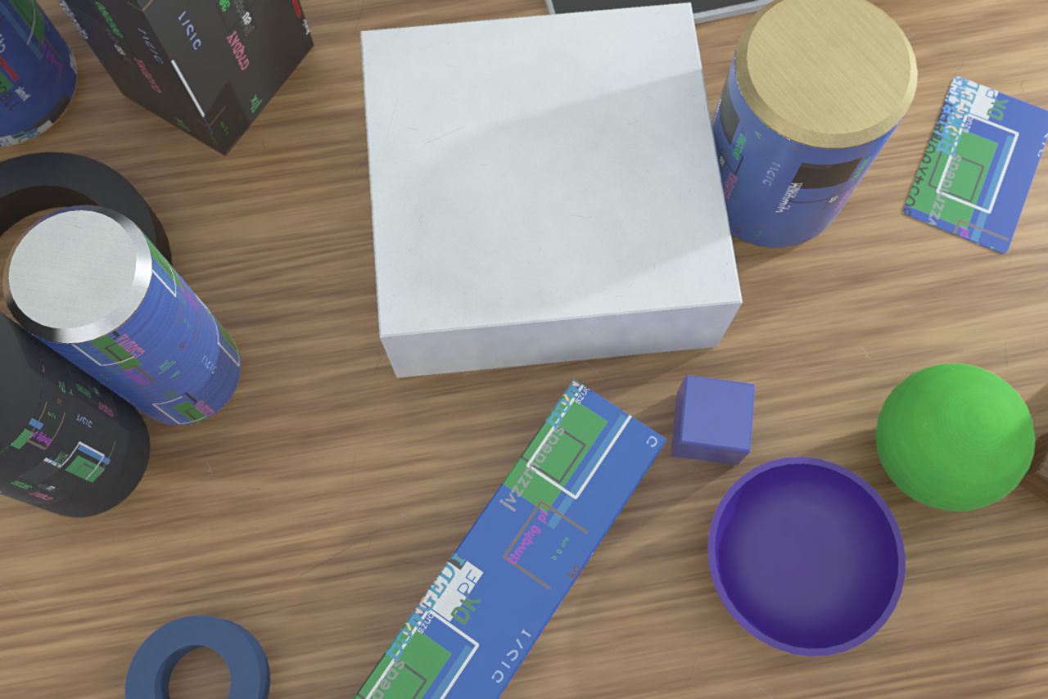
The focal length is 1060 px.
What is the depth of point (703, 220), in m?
0.457
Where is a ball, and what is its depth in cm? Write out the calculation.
Pixel: (955, 437)
Edge pixels: (955, 363), (955, 510)
Span in pixels = 510 - 363 = 147 px
Physical span ~ 6.2 cm
Depth = focal length * physical span / span in pixels = 1060 * 6.2 / 147 = 44.7 cm
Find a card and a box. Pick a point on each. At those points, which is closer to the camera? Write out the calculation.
Card: at (978, 164), depth ~ 53.5 cm
Box: at (544, 191), depth ~ 46.2 cm
Depths: 46.2 < 53.5
Closer to the camera: box
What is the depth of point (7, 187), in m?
0.506
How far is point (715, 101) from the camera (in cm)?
54.7
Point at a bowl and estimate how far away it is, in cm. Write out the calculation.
Pixel: (806, 556)
Edge pixels: (734, 484), (879, 629)
Span in pixels = sqrt((879 - 734)**2 + (629 - 484)**2) = 205 px
Physical span ~ 8.4 cm
Depth = focal length * physical span / span in pixels = 1060 * 8.4 / 205 = 43.4 cm
